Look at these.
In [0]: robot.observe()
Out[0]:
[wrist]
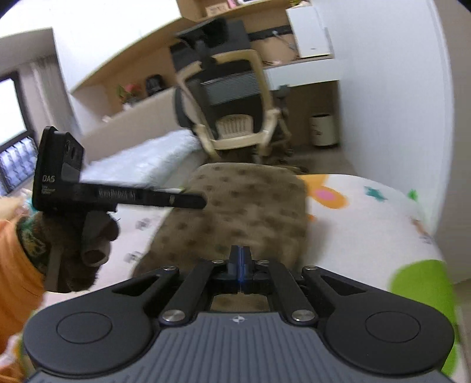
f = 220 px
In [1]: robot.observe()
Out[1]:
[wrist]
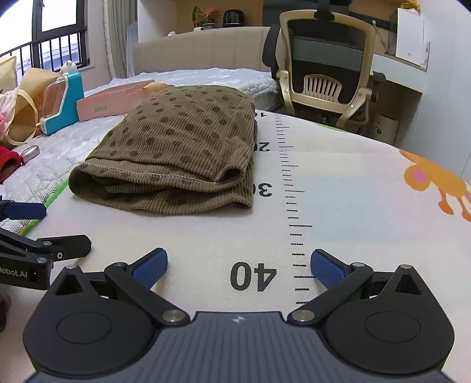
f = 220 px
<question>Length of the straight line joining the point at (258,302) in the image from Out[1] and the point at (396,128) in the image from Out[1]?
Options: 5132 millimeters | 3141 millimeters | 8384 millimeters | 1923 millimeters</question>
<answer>1923 millimeters</answer>
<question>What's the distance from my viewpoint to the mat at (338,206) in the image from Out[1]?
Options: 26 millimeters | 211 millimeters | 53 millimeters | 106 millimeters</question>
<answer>211 millimeters</answer>
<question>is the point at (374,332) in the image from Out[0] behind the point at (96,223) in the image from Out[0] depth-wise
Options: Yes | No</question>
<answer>No</answer>
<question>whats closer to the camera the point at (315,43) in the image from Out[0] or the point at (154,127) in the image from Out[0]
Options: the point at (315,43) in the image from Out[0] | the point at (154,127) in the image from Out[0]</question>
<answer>the point at (315,43) in the image from Out[0]</answer>
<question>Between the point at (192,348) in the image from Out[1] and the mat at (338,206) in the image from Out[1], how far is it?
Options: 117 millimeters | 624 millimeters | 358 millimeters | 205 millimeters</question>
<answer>205 millimeters</answer>
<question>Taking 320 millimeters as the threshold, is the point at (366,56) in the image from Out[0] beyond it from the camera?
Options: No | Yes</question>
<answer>Yes</answer>
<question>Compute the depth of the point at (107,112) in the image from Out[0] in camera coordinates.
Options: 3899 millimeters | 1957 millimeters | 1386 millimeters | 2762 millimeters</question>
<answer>1957 millimeters</answer>
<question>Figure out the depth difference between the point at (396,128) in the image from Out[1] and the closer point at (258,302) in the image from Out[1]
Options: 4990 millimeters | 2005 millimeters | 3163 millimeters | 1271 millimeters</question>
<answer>1271 millimeters</answer>
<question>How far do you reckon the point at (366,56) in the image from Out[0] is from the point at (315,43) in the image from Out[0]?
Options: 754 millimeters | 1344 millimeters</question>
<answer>754 millimeters</answer>
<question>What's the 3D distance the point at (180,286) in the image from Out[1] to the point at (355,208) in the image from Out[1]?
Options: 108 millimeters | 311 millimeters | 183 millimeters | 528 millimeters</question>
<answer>183 millimeters</answer>
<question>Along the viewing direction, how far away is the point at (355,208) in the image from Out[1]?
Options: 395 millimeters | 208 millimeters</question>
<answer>208 millimeters</answer>
